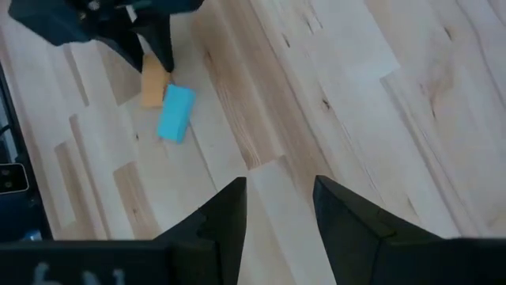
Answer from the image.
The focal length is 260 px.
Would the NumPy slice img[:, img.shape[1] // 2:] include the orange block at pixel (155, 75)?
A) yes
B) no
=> B)
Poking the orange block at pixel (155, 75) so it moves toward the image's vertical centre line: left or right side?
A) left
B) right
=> A)
